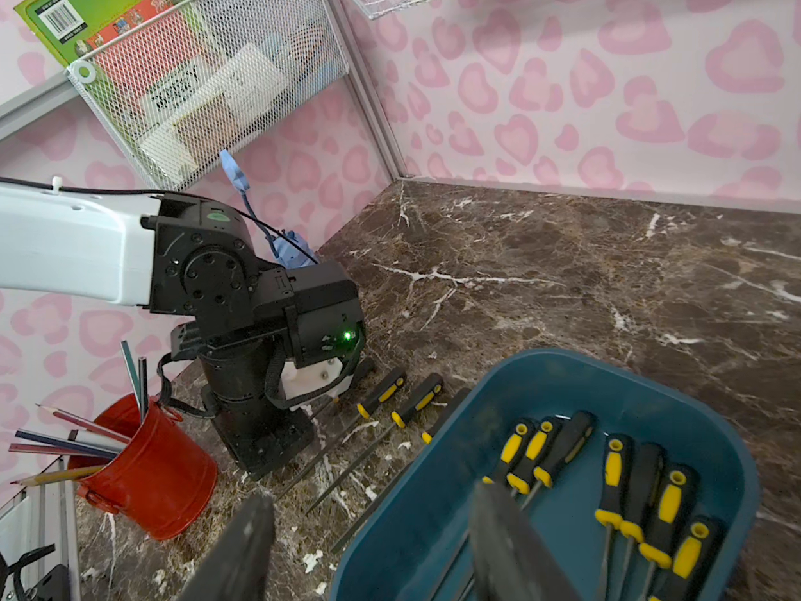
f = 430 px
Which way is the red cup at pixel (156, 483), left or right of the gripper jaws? Left.
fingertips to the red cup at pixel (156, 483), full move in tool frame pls 20.8 cm to the left / 27.5 cm down / 23.2 cm forward.
